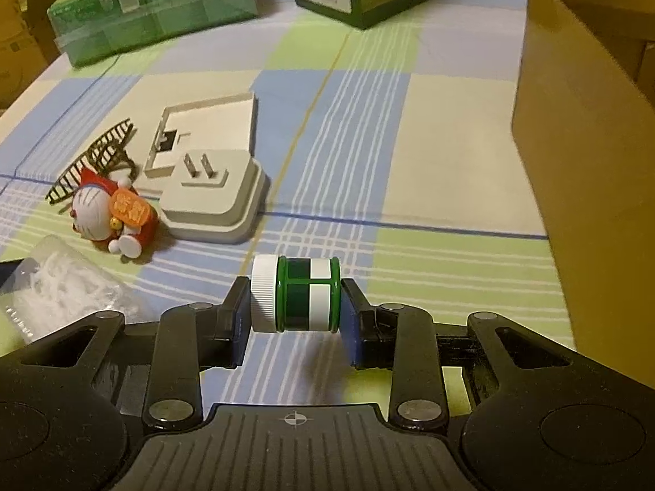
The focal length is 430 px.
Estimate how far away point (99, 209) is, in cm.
26.8
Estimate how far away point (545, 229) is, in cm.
23.2
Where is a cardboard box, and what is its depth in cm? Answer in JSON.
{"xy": [643, 205], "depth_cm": 11.8}
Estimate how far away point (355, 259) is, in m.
0.248
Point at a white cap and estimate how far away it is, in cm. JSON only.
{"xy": [266, 264], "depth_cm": 13.8}
